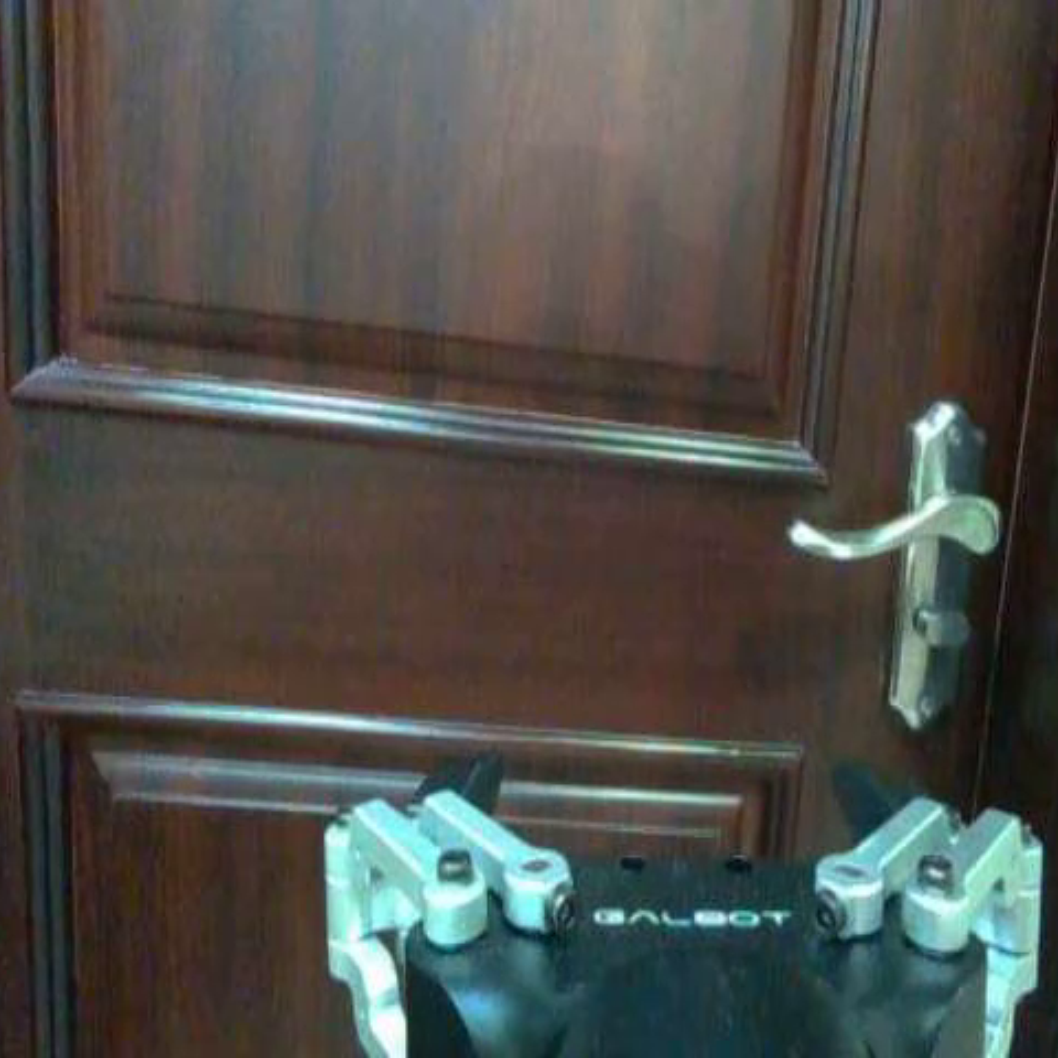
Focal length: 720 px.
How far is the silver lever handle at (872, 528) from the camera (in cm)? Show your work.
Real size ≈ 11.7 cm
Edges: (789, 533), (999, 522)
Size in pixels = sqrt((999 - 789)^2 + (533 - 522)^2) = 210 px
Depth = focal length * real size / size in pixels = 720 * 11.7 / 210 = 40.1 cm
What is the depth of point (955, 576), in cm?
42.0
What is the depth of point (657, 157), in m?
0.388
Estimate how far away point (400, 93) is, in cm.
37.2
